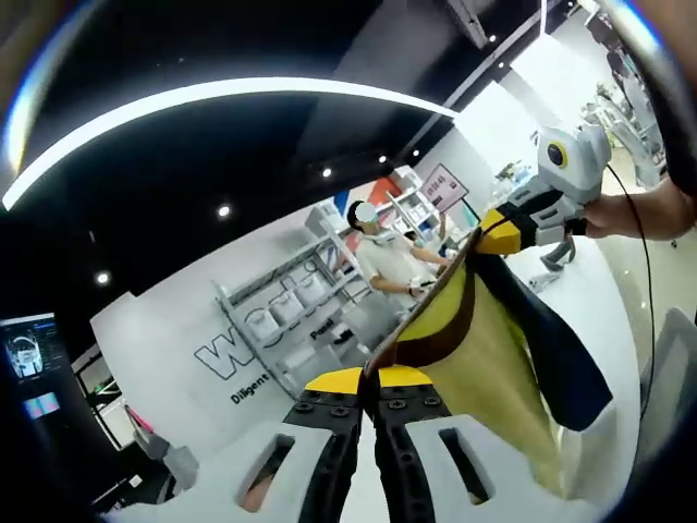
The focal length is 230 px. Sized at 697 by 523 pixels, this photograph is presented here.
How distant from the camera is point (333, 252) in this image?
11.330 ft

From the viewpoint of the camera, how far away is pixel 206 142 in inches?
70.80

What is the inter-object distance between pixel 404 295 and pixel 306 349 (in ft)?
4.648

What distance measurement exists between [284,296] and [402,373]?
2297 millimetres

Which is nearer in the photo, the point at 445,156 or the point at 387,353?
the point at 387,353

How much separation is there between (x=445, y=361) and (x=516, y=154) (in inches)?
230.92

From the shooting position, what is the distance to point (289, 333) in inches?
103.98

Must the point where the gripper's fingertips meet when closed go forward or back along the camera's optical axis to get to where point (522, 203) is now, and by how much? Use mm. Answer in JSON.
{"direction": "forward", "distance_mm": 70}

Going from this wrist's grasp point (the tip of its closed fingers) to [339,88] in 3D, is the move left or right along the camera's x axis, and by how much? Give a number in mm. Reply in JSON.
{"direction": "left", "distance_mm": 124}

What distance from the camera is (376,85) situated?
2.548 m

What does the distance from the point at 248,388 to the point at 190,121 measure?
9.242 ft

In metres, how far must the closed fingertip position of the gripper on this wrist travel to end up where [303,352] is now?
2.472

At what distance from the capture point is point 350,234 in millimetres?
3372

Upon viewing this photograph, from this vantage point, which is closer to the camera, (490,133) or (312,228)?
(312,228)

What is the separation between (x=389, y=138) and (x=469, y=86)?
2.492 m

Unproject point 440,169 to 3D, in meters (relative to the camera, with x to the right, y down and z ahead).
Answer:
(0.769, -0.814, 1.844)

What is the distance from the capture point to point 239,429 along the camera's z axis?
1.764 meters

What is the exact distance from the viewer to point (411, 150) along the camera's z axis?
515.4 centimetres

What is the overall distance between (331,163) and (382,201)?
4.811 ft

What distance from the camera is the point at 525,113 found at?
3371 millimetres

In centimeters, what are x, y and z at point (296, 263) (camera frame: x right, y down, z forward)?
(-76.6, 2.8, 302.9)

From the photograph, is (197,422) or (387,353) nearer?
(387,353)

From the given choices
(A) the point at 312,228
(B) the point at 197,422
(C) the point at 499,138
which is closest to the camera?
(B) the point at 197,422

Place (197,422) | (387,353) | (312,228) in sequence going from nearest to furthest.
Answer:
(387,353), (197,422), (312,228)

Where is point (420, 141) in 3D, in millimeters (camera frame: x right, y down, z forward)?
(1636, -2935, 4960)

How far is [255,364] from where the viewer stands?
2.268 meters

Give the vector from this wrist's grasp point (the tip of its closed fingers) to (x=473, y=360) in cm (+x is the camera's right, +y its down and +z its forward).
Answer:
(8.7, 2.0, 1.4)
